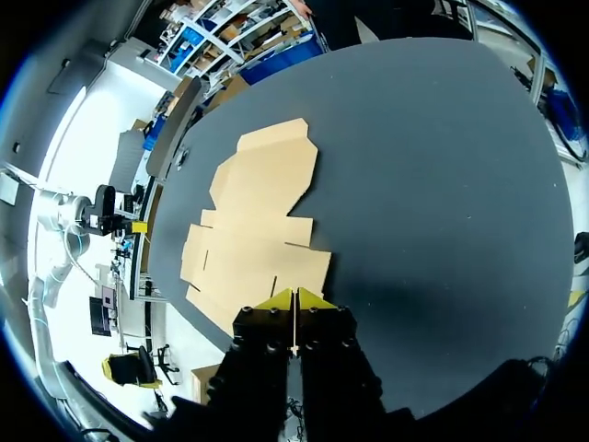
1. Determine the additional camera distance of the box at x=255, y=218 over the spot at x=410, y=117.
108 mm
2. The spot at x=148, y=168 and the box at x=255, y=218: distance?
1682 mm
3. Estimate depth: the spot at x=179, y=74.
2212 mm
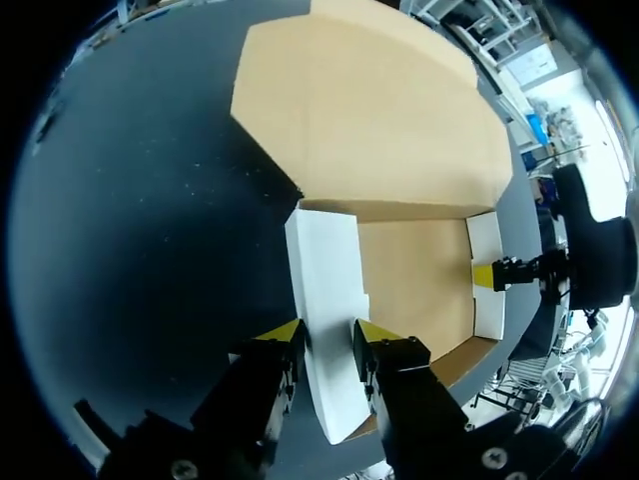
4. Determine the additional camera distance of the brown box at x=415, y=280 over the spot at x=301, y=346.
58 mm
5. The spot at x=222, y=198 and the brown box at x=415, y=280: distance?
156 mm
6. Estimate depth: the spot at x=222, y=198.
119 mm
